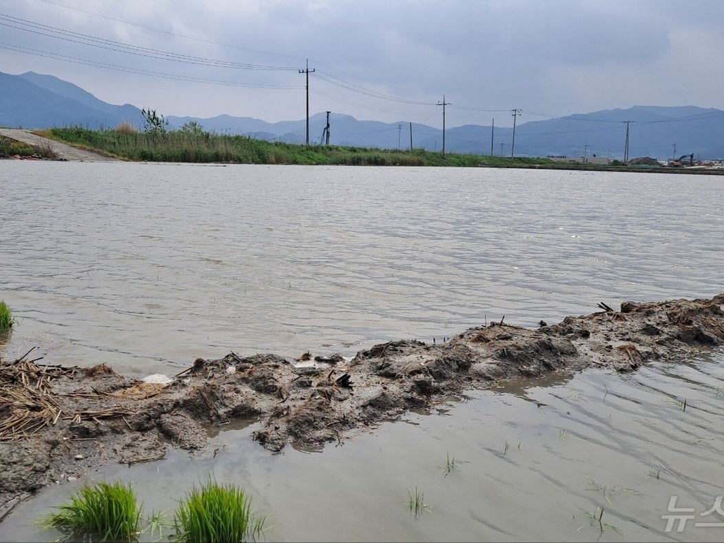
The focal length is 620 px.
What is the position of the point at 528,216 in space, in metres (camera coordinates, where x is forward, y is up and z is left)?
(23.40, 2.05, -6.13)

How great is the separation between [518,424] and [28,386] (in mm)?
3742

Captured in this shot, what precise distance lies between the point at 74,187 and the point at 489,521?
27.3 m

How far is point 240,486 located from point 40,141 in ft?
194

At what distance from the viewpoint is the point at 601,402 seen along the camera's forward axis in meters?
5.28

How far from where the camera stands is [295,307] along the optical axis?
28.1ft

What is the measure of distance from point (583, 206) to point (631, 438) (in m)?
25.6

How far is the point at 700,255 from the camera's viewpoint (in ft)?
48.8

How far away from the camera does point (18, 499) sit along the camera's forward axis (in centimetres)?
336

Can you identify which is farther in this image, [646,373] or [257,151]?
[257,151]

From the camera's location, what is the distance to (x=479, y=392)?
5362 millimetres

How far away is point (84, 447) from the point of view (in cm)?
391

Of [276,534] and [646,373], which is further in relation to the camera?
[646,373]

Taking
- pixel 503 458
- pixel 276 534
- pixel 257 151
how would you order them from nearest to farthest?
pixel 276 534, pixel 503 458, pixel 257 151

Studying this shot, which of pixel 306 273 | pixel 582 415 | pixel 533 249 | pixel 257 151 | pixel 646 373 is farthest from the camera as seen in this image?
pixel 257 151

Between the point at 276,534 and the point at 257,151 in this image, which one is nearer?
the point at 276,534

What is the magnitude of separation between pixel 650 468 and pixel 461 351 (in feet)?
6.79

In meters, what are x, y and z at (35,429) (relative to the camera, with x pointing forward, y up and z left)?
(3.94, -1.05, 2.16)

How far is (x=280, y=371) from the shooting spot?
5.44 m

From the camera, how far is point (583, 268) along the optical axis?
495 inches

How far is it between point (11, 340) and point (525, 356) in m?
5.40

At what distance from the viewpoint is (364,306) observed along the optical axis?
8.78 meters

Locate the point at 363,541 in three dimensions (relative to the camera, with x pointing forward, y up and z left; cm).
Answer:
(324, -141, 0)
